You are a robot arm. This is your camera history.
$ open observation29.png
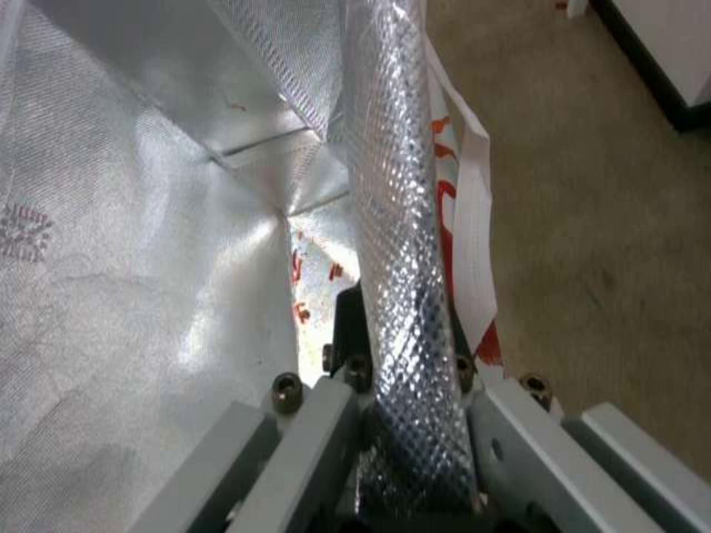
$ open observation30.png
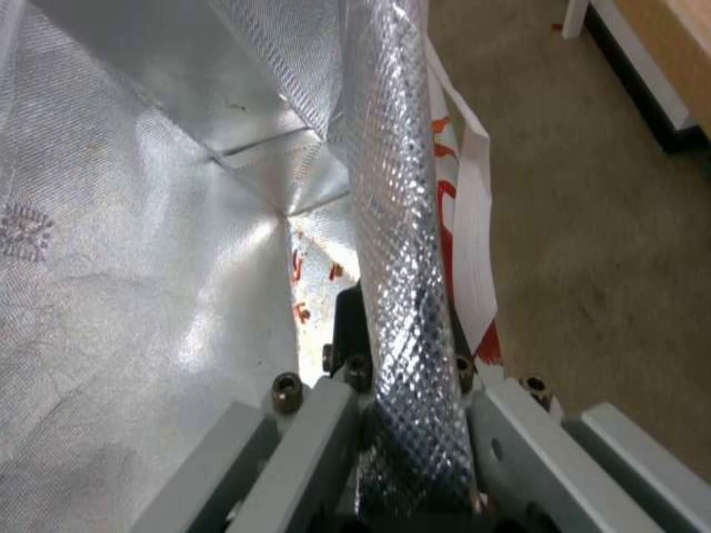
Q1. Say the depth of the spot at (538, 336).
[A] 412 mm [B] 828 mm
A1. [B] 828 mm

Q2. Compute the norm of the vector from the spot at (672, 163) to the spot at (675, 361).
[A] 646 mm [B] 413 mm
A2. [B] 413 mm

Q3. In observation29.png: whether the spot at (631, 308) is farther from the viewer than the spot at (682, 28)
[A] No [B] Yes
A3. [A] No

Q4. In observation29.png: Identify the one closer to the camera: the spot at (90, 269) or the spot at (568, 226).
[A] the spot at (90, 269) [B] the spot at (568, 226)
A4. [A] the spot at (90, 269)

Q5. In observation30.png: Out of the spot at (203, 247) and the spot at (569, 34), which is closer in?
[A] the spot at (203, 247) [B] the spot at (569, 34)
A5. [A] the spot at (203, 247)

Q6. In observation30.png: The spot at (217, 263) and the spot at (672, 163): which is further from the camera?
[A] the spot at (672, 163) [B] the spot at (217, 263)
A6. [A] the spot at (672, 163)

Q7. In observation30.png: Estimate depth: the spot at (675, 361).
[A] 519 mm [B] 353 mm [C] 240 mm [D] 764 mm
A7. [D] 764 mm

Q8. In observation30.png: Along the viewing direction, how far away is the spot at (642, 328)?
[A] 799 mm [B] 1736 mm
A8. [A] 799 mm

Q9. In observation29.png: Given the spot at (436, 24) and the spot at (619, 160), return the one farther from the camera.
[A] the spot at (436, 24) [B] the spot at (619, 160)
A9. [A] the spot at (436, 24)

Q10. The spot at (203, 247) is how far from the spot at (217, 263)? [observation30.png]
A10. 13 mm

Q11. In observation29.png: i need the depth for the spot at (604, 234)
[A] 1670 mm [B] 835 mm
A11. [B] 835 mm

